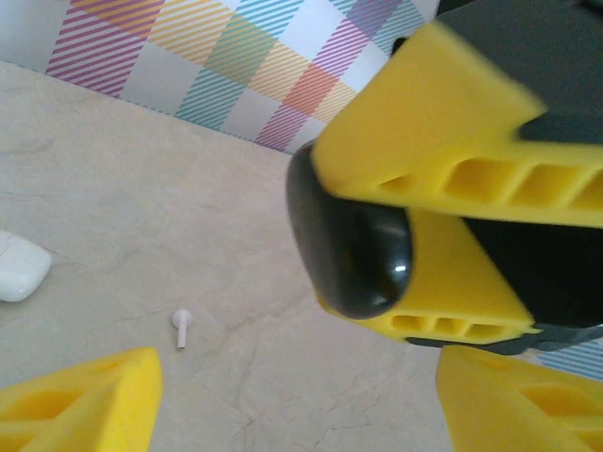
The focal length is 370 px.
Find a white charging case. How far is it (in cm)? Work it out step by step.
Position in the image: (20, 269)
Endpoints: (26, 239), (26, 298)
Size in pixels = 298 − 239 = 59 px
Physical size ≈ 3.9 cm
Depth = focal length × physical size ÷ size in pixels = 370 × 3.9 ÷ 59 = 24.5 cm
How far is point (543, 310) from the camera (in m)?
0.11
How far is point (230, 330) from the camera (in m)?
0.34
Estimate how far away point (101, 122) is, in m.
0.42
